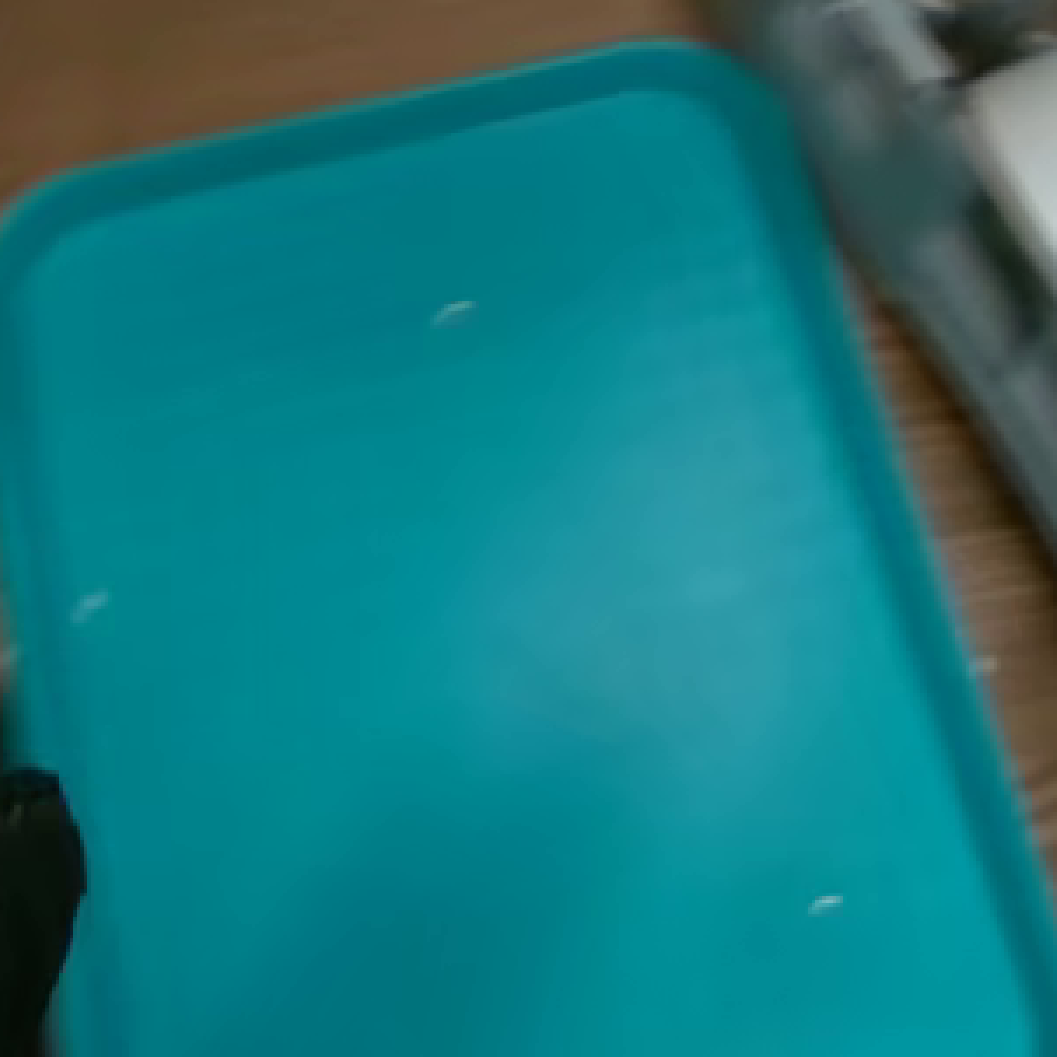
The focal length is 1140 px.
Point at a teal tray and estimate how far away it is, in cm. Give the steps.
Pixel: (498, 705)
Edge pixels: (18, 667), (926, 539)
Apparent size = √((926 - 18)² + (667 - 539)²) = 917 px
Actual size ≈ 30.7 cm
Depth = focal length × actual size / apparent size = 1140 × 30.7 / 917 = 38.2 cm
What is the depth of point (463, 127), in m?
0.439
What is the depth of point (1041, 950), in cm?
35.7
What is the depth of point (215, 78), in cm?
44.7
